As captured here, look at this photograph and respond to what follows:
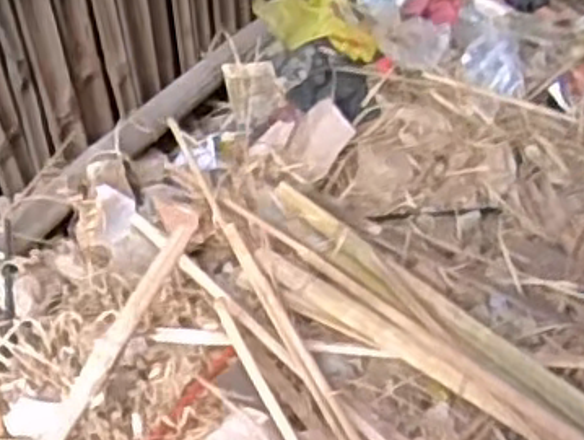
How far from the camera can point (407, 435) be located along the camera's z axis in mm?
955

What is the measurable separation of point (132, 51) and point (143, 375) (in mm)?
427

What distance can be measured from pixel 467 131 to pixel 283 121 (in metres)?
0.232

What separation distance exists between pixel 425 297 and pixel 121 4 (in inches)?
19.56

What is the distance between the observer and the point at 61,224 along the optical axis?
1.079 meters

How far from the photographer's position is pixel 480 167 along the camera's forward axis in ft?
3.951

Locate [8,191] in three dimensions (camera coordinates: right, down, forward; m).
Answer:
(-0.319, -0.032, 1.075)

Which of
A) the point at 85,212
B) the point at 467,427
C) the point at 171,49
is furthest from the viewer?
the point at 171,49

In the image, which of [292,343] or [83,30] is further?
[83,30]

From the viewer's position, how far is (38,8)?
1040mm

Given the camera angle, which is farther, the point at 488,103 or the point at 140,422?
the point at 488,103

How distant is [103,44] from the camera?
1150 mm

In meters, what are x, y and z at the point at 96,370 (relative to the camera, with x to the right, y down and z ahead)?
(-0.114, 0.088, 0.560)

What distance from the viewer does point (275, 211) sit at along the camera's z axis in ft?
3.737

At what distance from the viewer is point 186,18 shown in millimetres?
1274

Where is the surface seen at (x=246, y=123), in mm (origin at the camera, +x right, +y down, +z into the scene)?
(-60, -126, 1265)

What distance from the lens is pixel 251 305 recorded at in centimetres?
105.1

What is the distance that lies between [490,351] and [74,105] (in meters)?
0.544

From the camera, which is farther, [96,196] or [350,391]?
[96,196]

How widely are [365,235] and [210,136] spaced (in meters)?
0.288

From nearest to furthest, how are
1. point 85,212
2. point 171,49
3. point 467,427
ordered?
point 467,427 → point 85,212 → point 171,49

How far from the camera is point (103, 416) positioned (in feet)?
3.078

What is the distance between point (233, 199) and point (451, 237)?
0.264 meters
